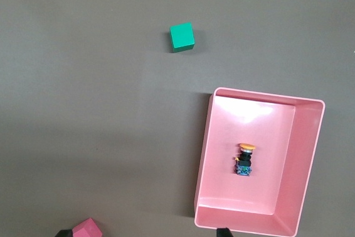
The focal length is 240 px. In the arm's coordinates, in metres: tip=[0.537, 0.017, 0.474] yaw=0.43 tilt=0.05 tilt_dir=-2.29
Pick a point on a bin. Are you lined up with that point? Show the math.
Bin: pixel (203, 164)
Spot straight below the gripper: (164, 141)
Gap right in the image ≈ 0.092 m
Gap up in the image ≈ -0.044 m
Image right, in the arm's axes = (cos(yaw), sin(yaw)) = (cos(0.43), sin(0.43)) = (0.909, 0.417)
Image up, in the arm's axes = (-sin(yaw), cos(yaw)) = (-0.417, 0.909)
Move = gap right * image right + gap up * image up = 0.092 * (0.909, 0.417) + (-0.044) * (-0.417, 0.909) = (0.102, -0.002) m
Target = tip + move = (0.537, 0.017) + (0.102, -0.002) = (0.639, 0.015) m
Distance to move = sqrt(0.102^2 + (-0.002)^2) = 0.102 m
Lined up (within 0.02 m)? 0.102 >= 0.02, so no
